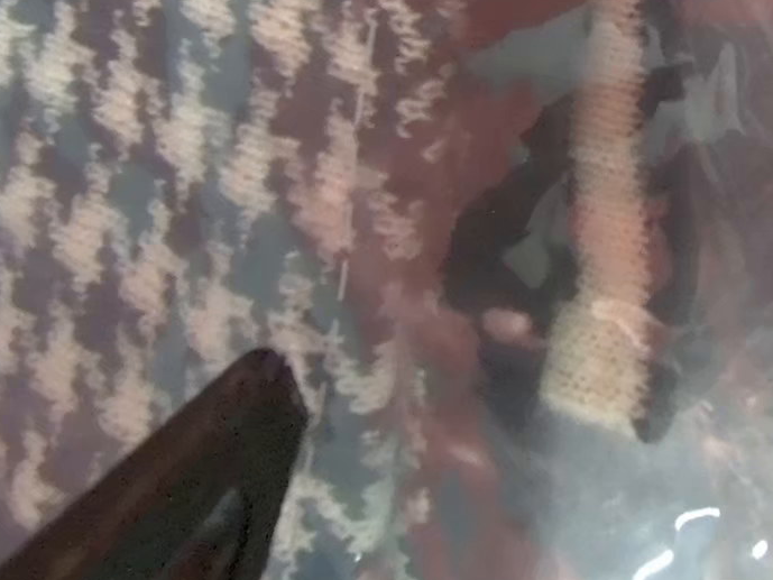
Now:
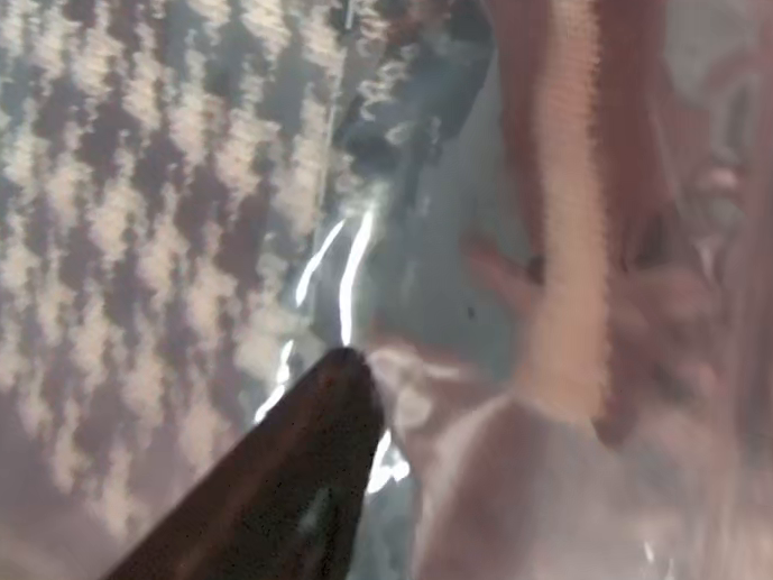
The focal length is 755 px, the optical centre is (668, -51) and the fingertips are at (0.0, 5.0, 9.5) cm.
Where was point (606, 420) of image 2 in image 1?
[644, 418]
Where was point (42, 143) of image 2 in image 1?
out of view
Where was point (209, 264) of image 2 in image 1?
[216, 284]
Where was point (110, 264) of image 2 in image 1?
[82, 285]
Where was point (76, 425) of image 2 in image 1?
[42, 457]
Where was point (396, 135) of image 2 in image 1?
[432, 152]
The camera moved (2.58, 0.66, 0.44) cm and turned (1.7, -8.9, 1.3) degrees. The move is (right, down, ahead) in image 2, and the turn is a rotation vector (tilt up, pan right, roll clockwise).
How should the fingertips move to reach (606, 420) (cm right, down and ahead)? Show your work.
In image 1: (644, 418)
Lens distortion: small
Corrected for the turn = (644, 418) rotated by (-1.7, 8.9, -1.3) degrees = (774, 453)
Shift in x = 774 − 606 = 168 px
Pixels from centre = 774 − 668 = 106 px
Depth = (focal length × move right − pixels from centre × move ahead) / shift = (755 × 2.58 − 106 × 0.44) / 168 = (1947.9 − 46.64) / 168 = 1901.26 / 168 = 11.3 cm
Right of the camera ≈ -0.9 cm
Down from the camera ≈ 6.6 cm
Offset = (right, down, depth) − fingertips = (-0.9, 6.6, 11.3) − (0.0, 5.0, 9.5) = (-0.9, 1.6, 1.8) cm
Between the fingers? no
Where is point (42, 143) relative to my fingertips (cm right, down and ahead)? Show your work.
In image 1: out of view, so can't triangulate
Depth by eye ≈ 16.3 cm
Right of the camera ≈ -13.6 cm
Down from the camera ≈ 3.9 cm
Offset = (right, down, depth) − fingertips = (-13.6, 3.9, 16.3) − (0.0, 5.0, 9.5) = (-13.6, -1.1, 6.8) cm
Between the fingers? no
